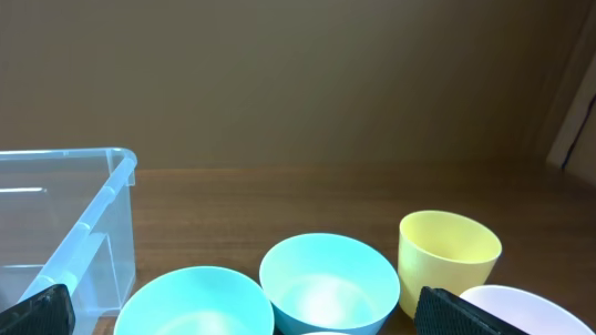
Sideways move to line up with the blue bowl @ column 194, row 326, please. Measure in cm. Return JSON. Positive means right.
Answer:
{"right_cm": -5.4}
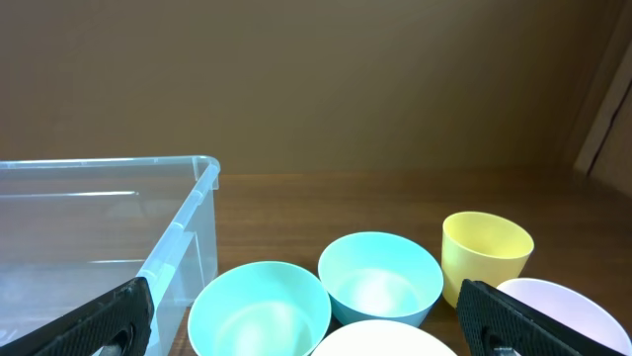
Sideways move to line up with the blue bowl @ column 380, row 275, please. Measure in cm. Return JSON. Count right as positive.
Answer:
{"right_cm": 7.6}
